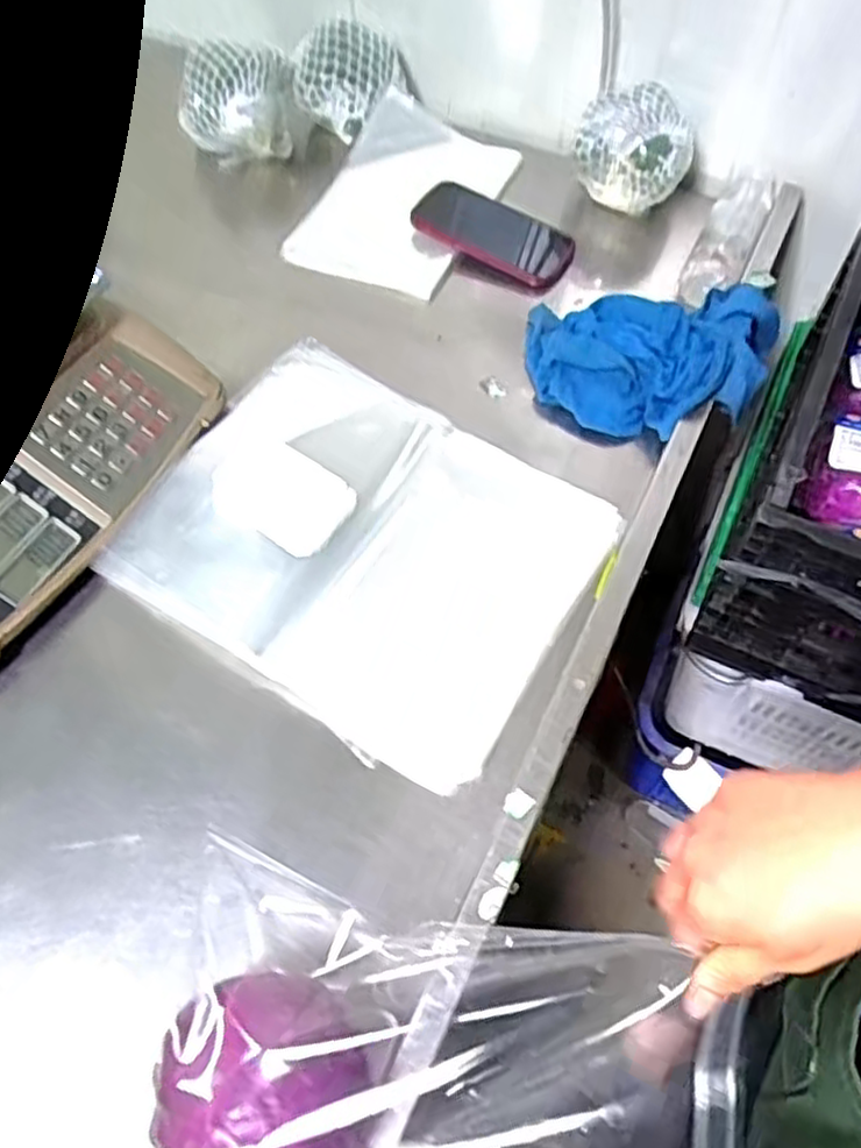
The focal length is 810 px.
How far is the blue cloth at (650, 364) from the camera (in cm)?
73.3
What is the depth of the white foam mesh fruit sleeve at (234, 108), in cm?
86.2
